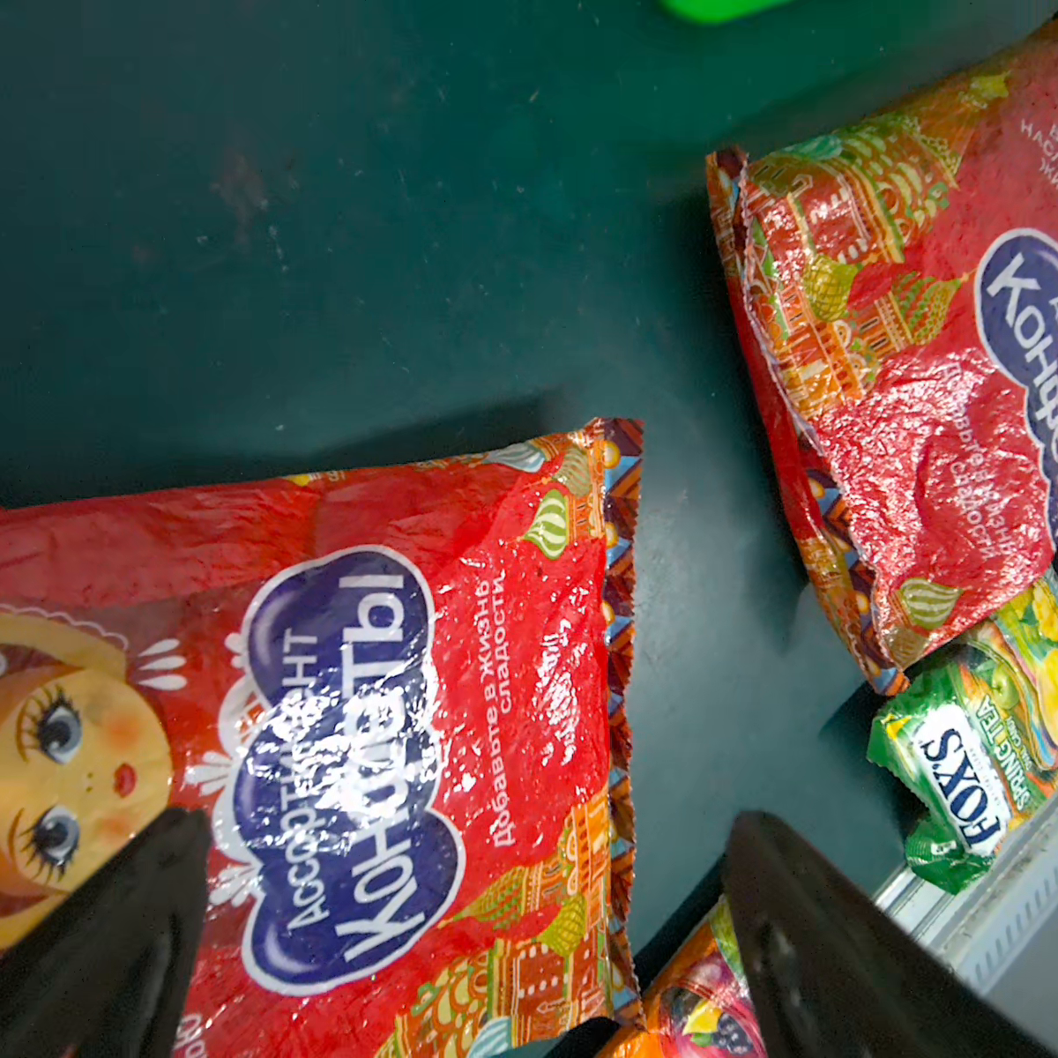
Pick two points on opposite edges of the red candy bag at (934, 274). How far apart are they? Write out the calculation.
Physical size: about 17.3 cm
Edge pixels: (866, 119), (1055, 549)
Size in pixels = sqrt((1055 - 866)^2 + (549 - 119)^2) = 470 px
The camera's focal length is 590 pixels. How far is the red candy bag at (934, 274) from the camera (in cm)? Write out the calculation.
Distance from the camera = focal length * physical size / size in pixels = 590 * 17.3 / 470 = 21.7 cm
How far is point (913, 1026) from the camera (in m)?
0.058
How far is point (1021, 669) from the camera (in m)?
0.307
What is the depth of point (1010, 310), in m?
0.221
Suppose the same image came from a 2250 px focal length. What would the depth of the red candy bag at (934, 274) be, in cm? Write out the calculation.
Distance from the camera = focal length * physical size / size in pixels = 2250 * 17.3 / 470 = 82.8 cm
